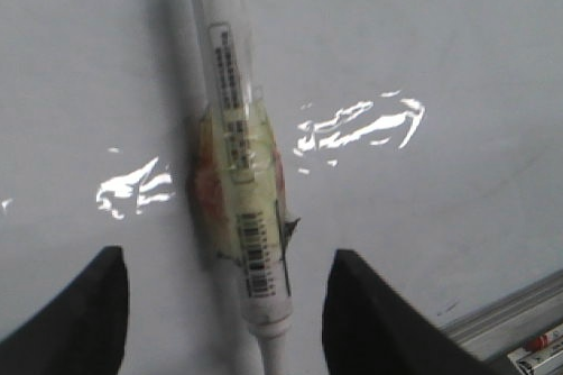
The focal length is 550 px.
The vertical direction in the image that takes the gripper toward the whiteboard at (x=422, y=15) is up.
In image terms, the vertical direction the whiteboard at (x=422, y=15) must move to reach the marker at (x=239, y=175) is down.
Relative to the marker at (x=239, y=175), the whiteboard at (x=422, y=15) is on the right in the image.
